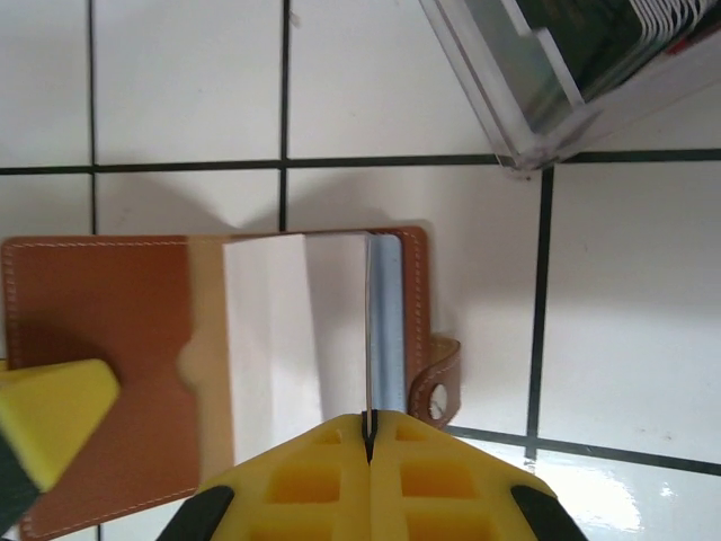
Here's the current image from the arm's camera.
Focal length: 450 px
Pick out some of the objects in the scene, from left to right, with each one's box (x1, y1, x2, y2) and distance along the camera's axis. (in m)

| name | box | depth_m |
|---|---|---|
| brown leather card holder | [1, 227, 460, 541] | 0.167 |
| clear plastic box | [420, 0, 721, 170] | 0.142 |

